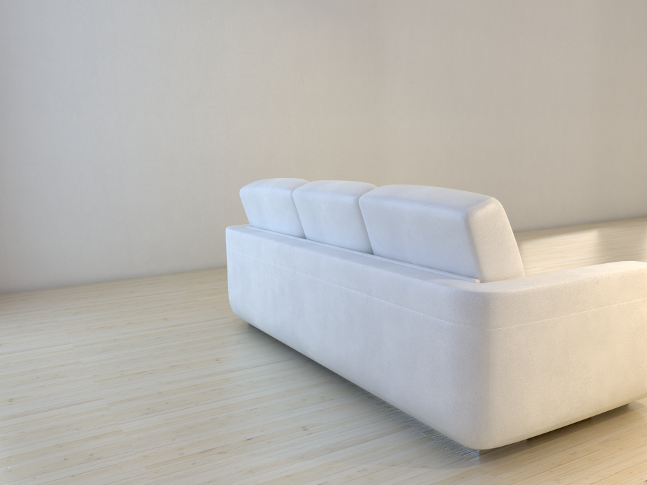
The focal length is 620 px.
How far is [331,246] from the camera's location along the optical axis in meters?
2.72

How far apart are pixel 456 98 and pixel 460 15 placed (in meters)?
0.85

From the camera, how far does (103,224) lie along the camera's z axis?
4917mm

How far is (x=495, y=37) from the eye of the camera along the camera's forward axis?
674 cm

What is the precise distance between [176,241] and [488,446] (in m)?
3.80

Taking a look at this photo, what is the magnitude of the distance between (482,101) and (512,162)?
2.73 feet

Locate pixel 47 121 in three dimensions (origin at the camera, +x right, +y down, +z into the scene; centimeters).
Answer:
(-206, -91, 463)

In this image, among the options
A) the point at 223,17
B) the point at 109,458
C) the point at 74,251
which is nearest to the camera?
the point at 109,458

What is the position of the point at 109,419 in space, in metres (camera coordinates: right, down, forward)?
(-0.82, 0.67, 2.37)

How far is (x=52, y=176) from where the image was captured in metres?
4.69

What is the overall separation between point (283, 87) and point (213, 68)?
0.67 metres

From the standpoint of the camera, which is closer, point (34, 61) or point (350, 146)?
point (34, 61)

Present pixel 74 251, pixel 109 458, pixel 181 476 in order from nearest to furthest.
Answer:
pixel 181 476 → pixel 109 458 → pixel 74 251

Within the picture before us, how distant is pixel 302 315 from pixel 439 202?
99cm

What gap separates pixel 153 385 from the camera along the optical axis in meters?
2.70

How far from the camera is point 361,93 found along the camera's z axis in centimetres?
597

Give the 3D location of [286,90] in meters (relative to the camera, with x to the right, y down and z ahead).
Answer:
(-0.33, -1.37, 5.57)

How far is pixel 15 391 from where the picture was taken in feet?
8.75

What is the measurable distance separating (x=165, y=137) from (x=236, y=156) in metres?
0.65

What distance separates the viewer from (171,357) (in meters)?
3.06

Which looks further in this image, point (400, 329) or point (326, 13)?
point (326, 13)

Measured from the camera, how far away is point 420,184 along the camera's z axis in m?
6.46

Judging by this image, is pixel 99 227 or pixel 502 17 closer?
pixel 99 227
